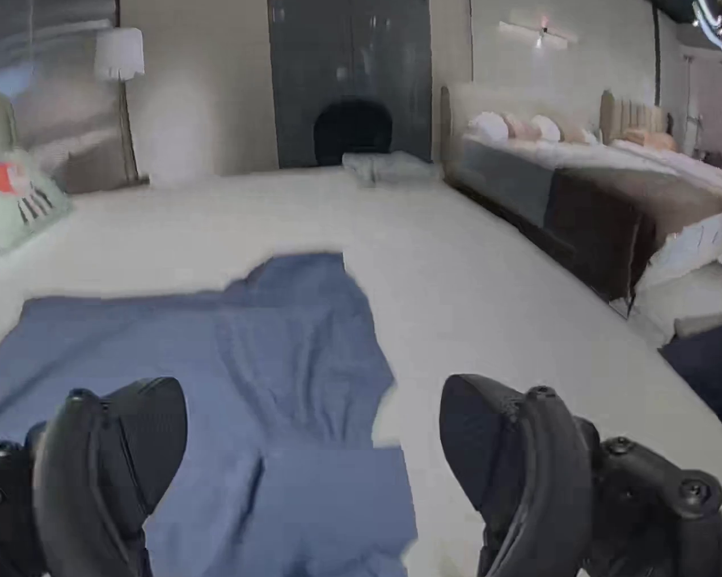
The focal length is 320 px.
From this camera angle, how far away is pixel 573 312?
463mm

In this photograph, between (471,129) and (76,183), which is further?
(471,129)

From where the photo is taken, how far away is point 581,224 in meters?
1.370

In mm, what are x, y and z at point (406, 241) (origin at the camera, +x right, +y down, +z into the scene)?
(97, -98, 672)

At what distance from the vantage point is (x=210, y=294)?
483 mm

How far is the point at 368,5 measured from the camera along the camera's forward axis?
6.592 ft

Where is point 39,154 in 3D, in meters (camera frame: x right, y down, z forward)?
(-1.827, -0.685, 1.082)

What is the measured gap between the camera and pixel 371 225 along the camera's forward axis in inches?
29.26

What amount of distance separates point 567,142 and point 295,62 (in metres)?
2.539

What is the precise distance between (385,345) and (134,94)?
3029mm

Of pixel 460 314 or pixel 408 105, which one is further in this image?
pixel 408 105

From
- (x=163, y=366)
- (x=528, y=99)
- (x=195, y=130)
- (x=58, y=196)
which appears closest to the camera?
(x=163, y=366)

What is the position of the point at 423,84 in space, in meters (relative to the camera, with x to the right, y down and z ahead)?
(0.629, -1.815, 2.498)

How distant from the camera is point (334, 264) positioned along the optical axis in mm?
547

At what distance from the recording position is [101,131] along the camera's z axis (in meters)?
1.690

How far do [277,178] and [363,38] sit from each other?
202.0cm

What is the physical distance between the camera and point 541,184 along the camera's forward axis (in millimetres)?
1627

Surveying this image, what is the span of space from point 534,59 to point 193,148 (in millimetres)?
3528

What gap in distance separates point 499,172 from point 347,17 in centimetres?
179.9

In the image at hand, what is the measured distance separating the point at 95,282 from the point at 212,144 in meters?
2.377

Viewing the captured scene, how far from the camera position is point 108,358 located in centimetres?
34.6

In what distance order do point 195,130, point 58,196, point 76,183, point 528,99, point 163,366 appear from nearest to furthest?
point 163,366 → point 58,196 → point 76,183 → point 195,130 → point 528,99

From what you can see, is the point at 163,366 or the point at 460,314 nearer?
the point at 163,366
